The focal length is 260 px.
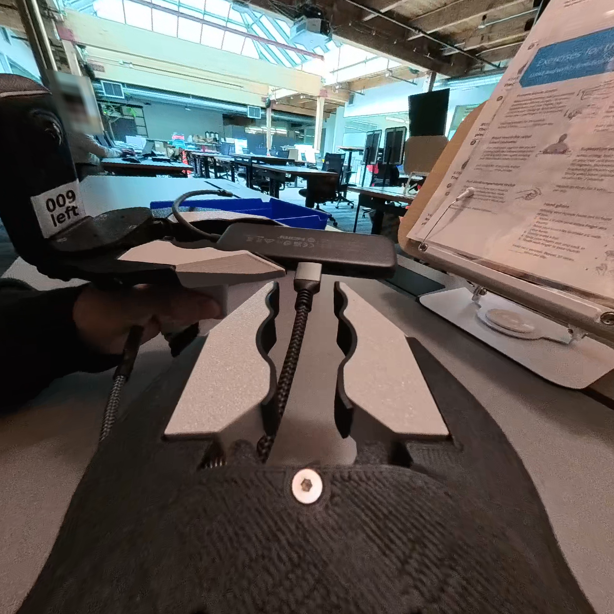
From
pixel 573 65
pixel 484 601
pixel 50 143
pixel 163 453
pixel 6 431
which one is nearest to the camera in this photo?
pixel 484 601

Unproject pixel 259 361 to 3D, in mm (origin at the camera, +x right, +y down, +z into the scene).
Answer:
(-15, 17, 82)

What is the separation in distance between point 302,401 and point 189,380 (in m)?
0.185

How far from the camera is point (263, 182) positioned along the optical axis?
461.3 cm

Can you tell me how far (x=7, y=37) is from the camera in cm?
420.2

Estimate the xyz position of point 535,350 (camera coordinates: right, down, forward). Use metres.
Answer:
(0.302, 0.057, 0.340)

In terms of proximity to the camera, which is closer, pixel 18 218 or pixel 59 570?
pixel 59 570

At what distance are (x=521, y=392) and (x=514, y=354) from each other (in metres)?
0.067

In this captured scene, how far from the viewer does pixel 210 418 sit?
66mm

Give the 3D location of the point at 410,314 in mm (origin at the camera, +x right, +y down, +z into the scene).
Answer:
(163, 12, 406)

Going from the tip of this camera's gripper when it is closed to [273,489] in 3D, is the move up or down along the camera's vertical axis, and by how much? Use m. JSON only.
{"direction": "down", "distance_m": 0.049}

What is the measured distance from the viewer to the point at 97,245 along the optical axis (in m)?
0.163

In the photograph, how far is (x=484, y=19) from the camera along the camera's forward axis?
15.997 feet

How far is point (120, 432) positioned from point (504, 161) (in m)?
0.440

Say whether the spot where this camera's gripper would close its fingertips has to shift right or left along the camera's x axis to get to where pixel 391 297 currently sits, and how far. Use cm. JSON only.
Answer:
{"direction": "right", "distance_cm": 14.9}

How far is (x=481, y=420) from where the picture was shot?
6.6 cm

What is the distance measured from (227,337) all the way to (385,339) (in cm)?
5.7

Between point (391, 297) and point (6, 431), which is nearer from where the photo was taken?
point (6, 431)

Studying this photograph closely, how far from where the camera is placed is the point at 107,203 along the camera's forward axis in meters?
0.832

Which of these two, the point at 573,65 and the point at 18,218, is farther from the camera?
the point at 573,65

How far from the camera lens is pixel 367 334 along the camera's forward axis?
9.4 cm

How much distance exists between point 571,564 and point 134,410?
25.9 cm

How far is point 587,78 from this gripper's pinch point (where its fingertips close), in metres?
0.402

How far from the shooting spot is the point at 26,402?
22.0 centimetres

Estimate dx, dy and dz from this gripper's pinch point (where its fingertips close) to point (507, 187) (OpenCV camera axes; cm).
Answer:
(24.1, -12.8, 15.6)

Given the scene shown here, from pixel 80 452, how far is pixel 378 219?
2654 millimetres

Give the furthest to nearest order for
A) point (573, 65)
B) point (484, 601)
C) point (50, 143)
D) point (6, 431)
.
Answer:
point (573, 65)
point (6, 431)
point (50, 143)
point (484, 601)
